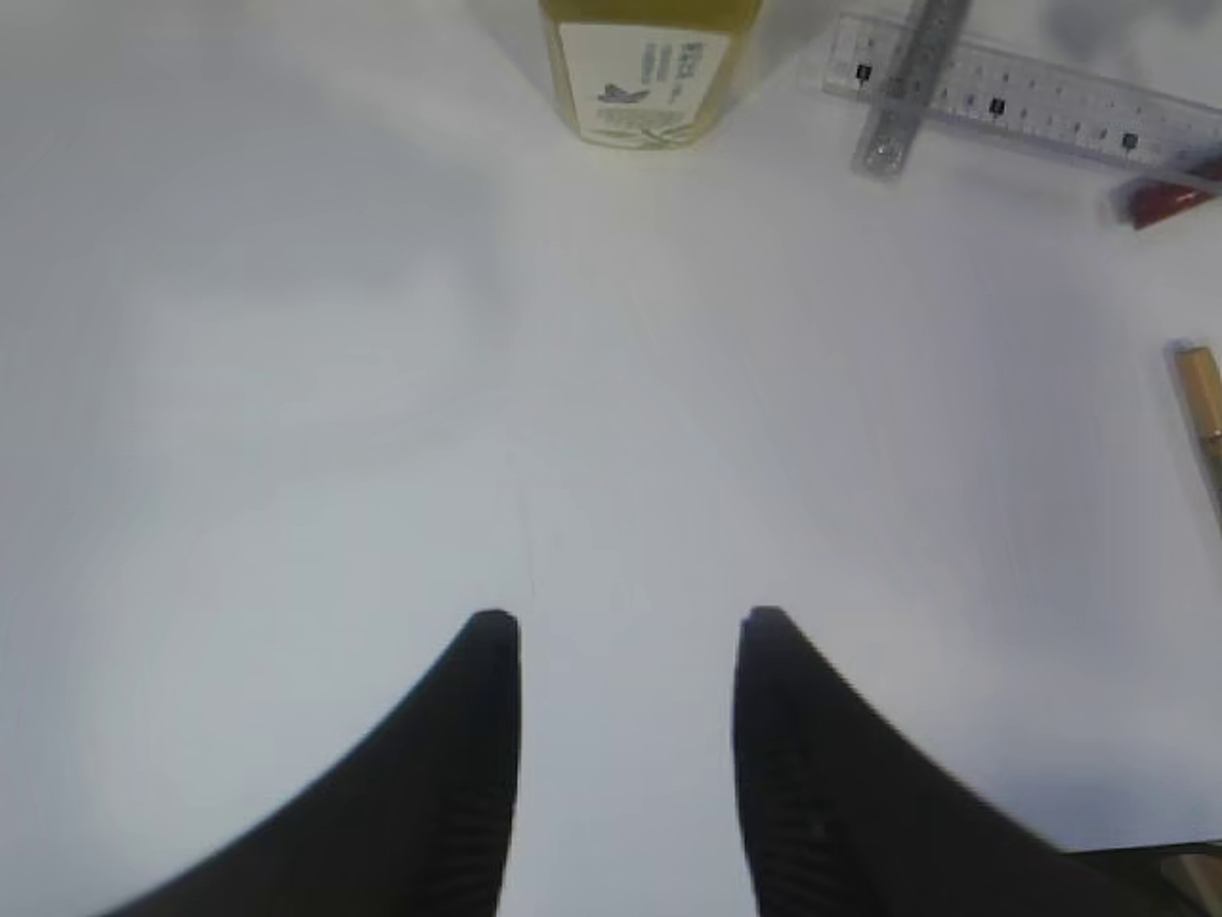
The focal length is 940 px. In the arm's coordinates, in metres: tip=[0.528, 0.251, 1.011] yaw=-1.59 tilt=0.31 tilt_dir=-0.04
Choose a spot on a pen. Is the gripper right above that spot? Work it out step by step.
Pen: pixel (1194, 362)
Going straight down, the gripper lands at: (614, 473)
Offset right in the image ≈ 0.214 m
Offset up in the image ≈ 0.044 m
Image right, in the arm's axes = (cos(yaw), sin(yaw)) = (cos(-1.59), sin(-1.59)) = (-0.019, -1.000)
Image up, in the arm's axes = (-sin(yaw), cos(yaw)) = (1.000, -0.019)
Move = offset right × image right + offset up × image up = 0.214 × (-0.019, -1.000) + 0.044 × (1.000, -0.019) = (0.040, -0.215) m
Target = tip + move = (0.528, 0.251) + (0.040, -0.215) = (0.568, 0.036) m
Length of the move = √(0.040² + (-0.215)²) = 0.219 m
Lined up (within 0.02 m)? 0.219 ≥ 0.02, so no
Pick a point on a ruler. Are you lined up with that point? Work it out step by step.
Ruler: pixel (1033, 104)
Going straight down, the gripper lands at: (614, 473)
Offset right in the image ≈ 0.156 m
Offset up in the image ≈ 0.141 m
Image right, in the arm's axes = (cos(yaw), sin(yaw)) = (cos(-1.59), sin(-1.59)) = (-0.019, -1.000)
Image up, in the arm's axes = (-sin(yaw), cos(yaw)) = (1.000, -0.019)
Move = offset right × image right + offset up × image up = 0.156 × (-0.019, -1.000) + 0.141 × (1.000, -0.019) = (0.138, -0.159) m
Target = tip + move = (0.528, 0.251) + (0.138, -0.159) = (0.666, 0.092) m
Length of the move = √(0.138² + (-0.159)²) = 0.211 m
Lined up (within 0.02 m)? 0.211 ≥ 0.02, so no
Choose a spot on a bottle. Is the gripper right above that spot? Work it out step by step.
Bottle: pixel (642, 67)
Going straight down, the gripper lands at: (614, 473)
Offset right in the image ≈ 0.006 m
Offset up in the image ≈ 0.123 m
Image right, in the arm's axes = (cos(yaw), sin(yaw)) = (cos(-1.59), sin(-1.59)) = (-0.019, -1.000)
Image up, in the arm's axes = (-sin(yaw), cos(yaw)) = (1.000, -0.019)
Move = offset right × image right + offset up × image up = 0.006 × (-0.019, -1.000) + 0.123 × (1.000, -0.019) = (0.123, -0.008) m
Target = tip + move = (0.528, 0.251) + (0.123, -0.008) = (0.651, 0.243) m
Length of the move = √(0.123² + (-0.008)²) = 0.123 m
Lined up (within 0.02 m)? 0.123 ≥ 0.02, so no
